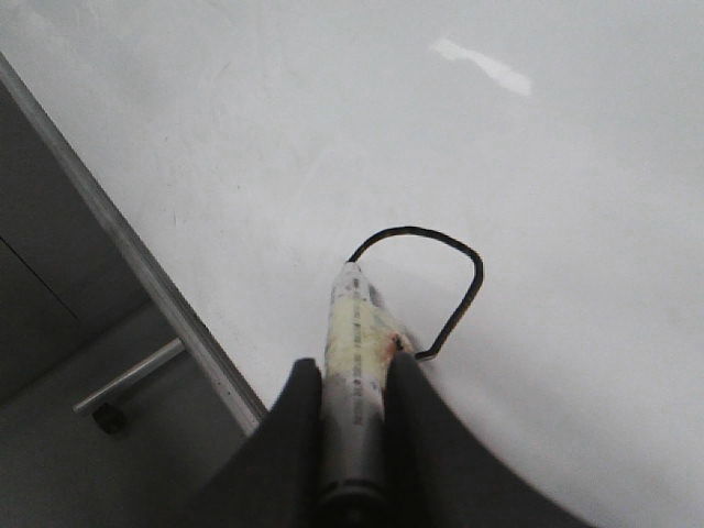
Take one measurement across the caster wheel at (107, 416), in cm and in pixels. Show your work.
True size ≈ 6.9 cm
Edges: (99, 408), (120, 429)
Size in the image = √((120 − 99)² + (429 − 408)²) = 30 px
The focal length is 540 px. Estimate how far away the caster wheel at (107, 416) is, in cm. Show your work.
Depth = focal length × true size ÷ size in the image = 540 × 6.9 ÷ 30 = 124.2 cm
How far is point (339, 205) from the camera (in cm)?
22.3
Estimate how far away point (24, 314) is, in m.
1.150
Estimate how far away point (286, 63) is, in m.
0.237
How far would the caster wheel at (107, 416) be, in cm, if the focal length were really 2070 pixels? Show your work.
Depth = focal length × true size ÷ size in the image = 2070 × 6.9 ÷ 30 = 476.1 cm
